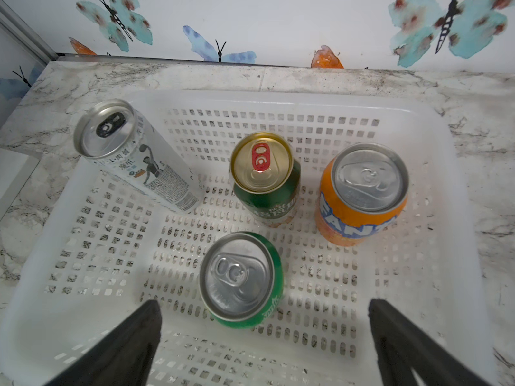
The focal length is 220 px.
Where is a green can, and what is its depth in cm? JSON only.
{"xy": [242, 274], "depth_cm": 14.8}
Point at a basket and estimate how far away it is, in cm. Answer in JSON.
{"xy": [117, 252], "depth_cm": 23.8}
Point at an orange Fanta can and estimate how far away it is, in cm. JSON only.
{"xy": [364, 181], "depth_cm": 15.7}
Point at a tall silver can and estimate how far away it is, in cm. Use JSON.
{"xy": [117, 140], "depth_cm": 16.5}
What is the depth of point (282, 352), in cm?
22.1
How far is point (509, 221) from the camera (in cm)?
24.2
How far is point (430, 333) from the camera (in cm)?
15.1
